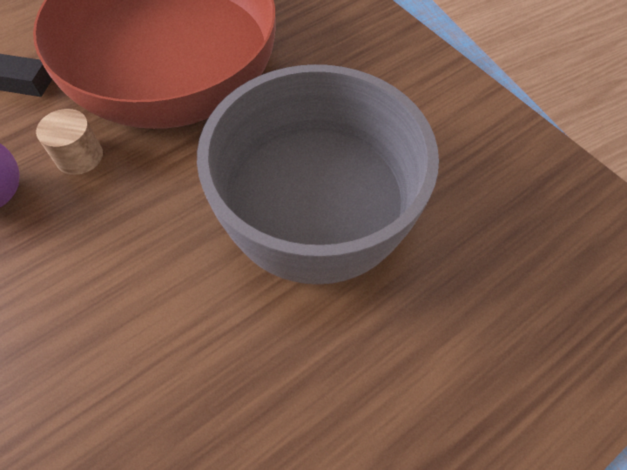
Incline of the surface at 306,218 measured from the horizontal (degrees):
0
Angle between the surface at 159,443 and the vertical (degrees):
90
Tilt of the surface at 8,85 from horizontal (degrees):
90
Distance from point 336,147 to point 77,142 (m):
0.132
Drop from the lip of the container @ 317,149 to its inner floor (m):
0.038
